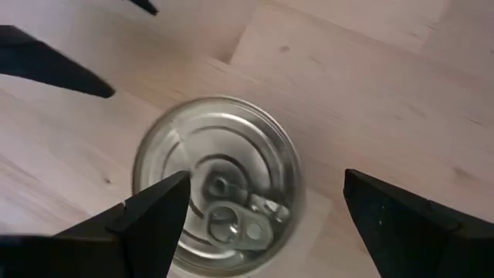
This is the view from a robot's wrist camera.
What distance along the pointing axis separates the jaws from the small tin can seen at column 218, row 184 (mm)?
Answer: Approx. 10mm.
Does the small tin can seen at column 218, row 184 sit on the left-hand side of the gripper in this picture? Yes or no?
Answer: Yes
